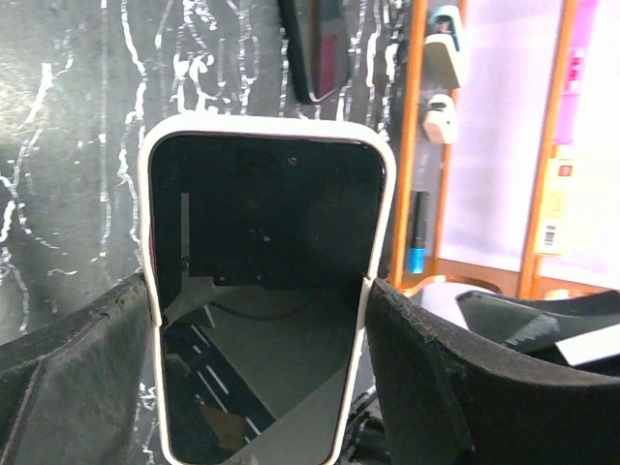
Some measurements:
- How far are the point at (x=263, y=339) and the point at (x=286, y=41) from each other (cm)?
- About 24.5 cm, straight-line.
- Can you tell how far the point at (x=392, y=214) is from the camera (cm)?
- Depth: 52.8 cm.
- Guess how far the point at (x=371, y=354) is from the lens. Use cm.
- 13.8 cm or so.
